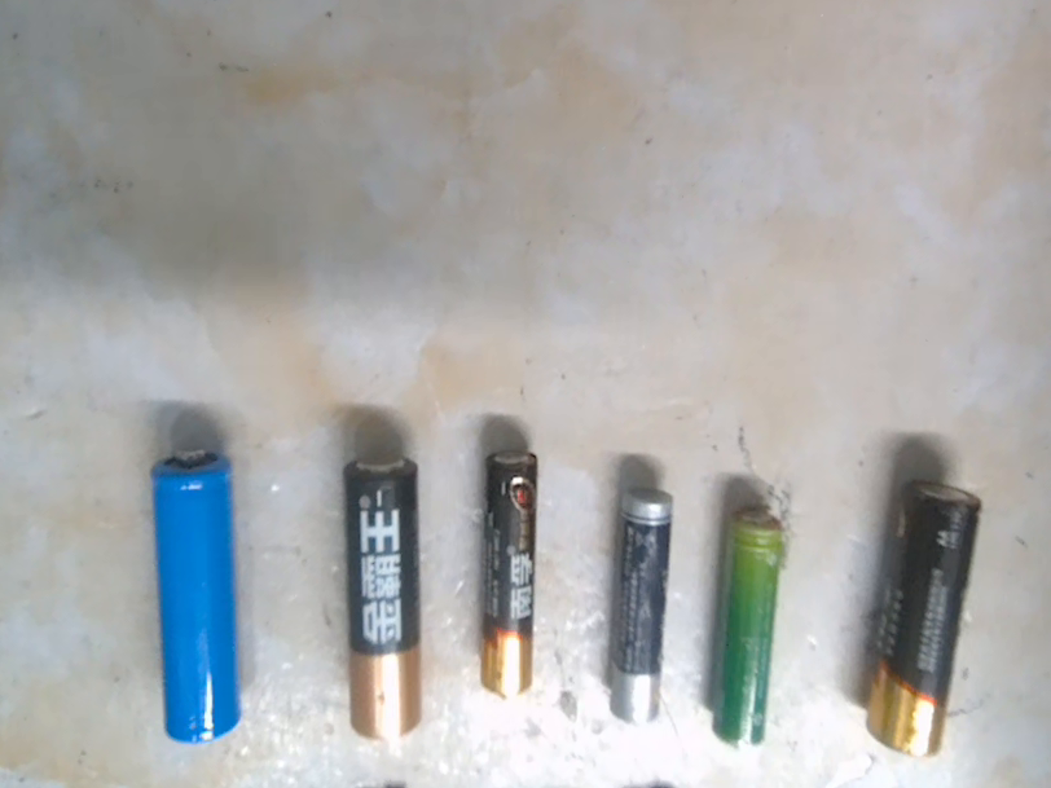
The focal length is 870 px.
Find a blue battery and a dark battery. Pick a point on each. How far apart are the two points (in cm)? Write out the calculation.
Blue battery: pixel (192, 478), depth: about 15.4 cm
Dark battery: pixel (640, 505), depth: about 16.4 cm
Difference in the image plane: about 8.1 cm
Depth difference = 16.4 - 15.4 = 1.0 cm
Straight-line distance = sqrt(difference in the image plane^2 + depth difference^2) = sqrt(8.1^2 + 1.0^2) = 8.2 cm
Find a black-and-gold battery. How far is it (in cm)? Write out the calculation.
Pixel: (510, 483)
Edges: (505, 695), (512, 450)
Apparent size = sqrt((512 - 505)^2 + (695 - 450)^2) = 245 px
True size: about 4.5 cm
Distance from the camera = focal length * true size / apparent size = 870 * 4.5 / 245 = 16.0 cm
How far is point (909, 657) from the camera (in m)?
0.167
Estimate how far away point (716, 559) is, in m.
0.175
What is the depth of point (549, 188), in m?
0.163
